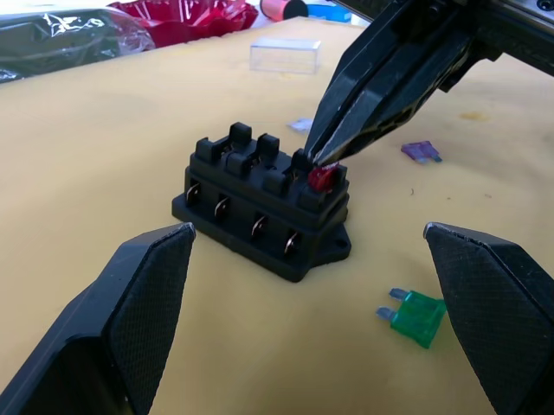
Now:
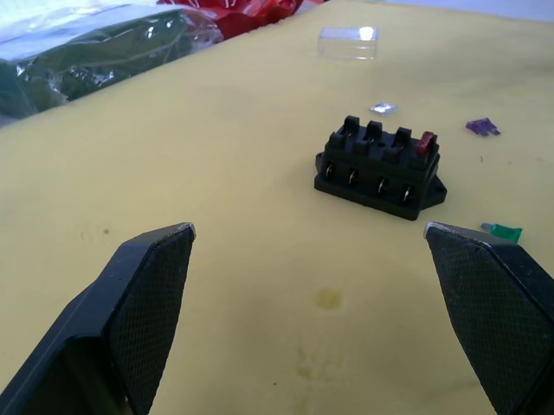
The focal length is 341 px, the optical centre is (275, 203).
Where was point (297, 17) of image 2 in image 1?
[245, 32]
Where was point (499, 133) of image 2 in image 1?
[440, 160]
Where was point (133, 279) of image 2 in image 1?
on the gripper
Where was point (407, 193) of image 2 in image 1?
[290, 242]
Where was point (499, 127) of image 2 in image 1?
[442, 153]
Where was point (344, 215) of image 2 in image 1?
[200, 268]
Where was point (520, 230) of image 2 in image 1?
hidden
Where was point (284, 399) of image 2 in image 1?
out of view
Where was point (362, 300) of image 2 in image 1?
out of view
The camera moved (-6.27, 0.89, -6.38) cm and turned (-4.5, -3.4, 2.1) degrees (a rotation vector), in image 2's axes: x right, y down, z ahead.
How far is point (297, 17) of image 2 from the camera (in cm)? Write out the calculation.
In image 1: (245, 32)
Lens distortion: small
Corrected for the turn = (245, 32) rotated by (4.5, 3.4, -2.1) degrees = (257, -1)
Disparity in x = 257 - 297 = -40 px
Pixels from centre = 257 - 275 = -18 px
Depth = (focal length * move right - pixels from centre * move ahead) / disparity = (341 * (-6.27) - (-18) * (-6.38)) / (-40) = (-2138.07 - 114.84) / (-40) = -2252.91 / (-40) = 56.3 cm
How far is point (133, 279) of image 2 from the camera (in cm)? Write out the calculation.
In image 1: it moves with the camera, so can't triangulate
Estimated depth ~ 6.5 cm
